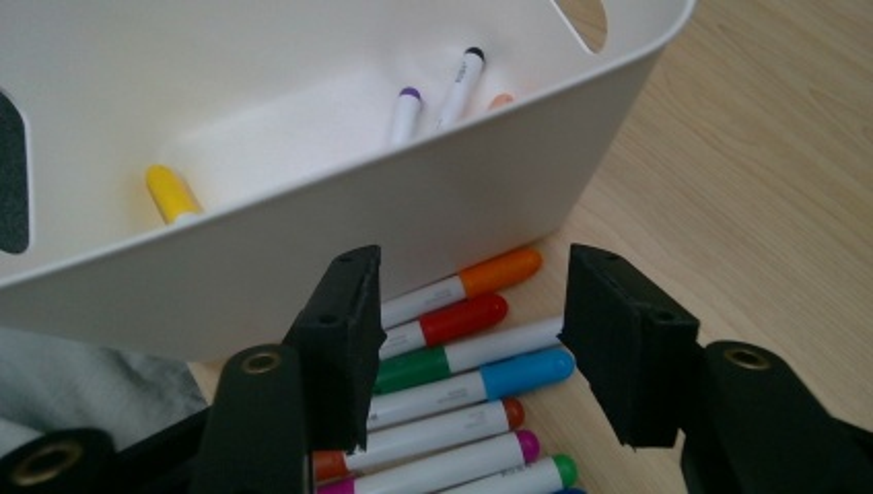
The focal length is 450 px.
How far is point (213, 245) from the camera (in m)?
0.124
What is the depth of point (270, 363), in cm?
6.9
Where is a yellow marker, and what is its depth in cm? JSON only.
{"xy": [171, 196], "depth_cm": 26.3}
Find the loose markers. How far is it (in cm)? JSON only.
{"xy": [484, 375], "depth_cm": 22.2}
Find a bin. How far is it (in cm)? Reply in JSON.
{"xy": [311, 235], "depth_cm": 14.2}
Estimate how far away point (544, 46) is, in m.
0.233
